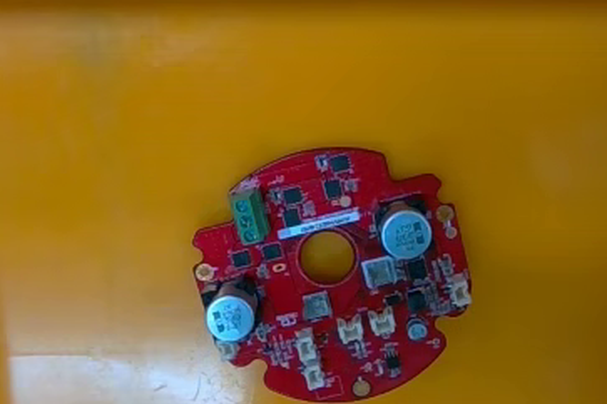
How wide is the circuit board, for grasping purposes?
Answer: 8.8 centimetres
Let me know the depth of the circuit board.
Answer: 22.7 centimetres
